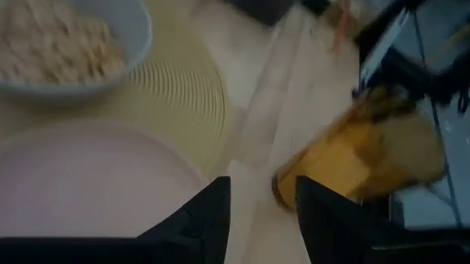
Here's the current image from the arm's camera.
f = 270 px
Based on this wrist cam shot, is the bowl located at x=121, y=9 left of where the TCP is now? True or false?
true
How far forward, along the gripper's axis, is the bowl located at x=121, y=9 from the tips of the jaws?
0.212 metres ahead.
